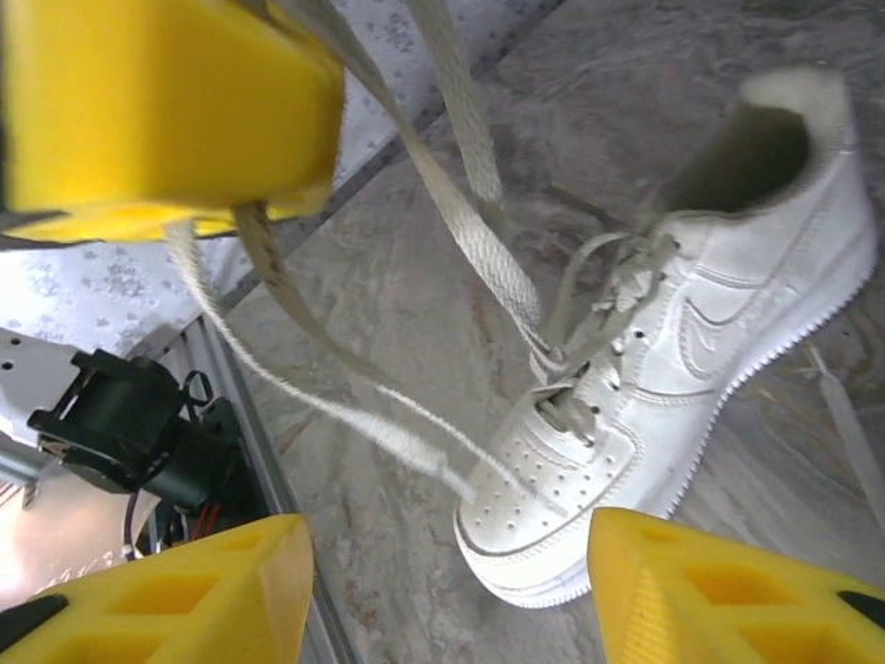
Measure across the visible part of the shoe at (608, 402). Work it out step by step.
Actual size ~ 26.1 cm
Edge pixels: (470, 566), (851, 115)
Size in the image = sqrt((851 - 470)**2 + (566 - 115)**2) = 590 px
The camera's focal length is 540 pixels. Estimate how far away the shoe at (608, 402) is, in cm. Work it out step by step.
Depth = focal length * actual size / size in the image = 540 * 26.1 / 590 = 23.9 cm
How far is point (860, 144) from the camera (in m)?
0.34
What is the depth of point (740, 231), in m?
0.22
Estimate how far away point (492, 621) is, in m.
0.28
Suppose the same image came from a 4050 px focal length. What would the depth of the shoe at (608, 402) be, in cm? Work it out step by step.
Depth = focal length * actual size / size in the image = 4050 * 26.1 / 590 = 179.2 cm
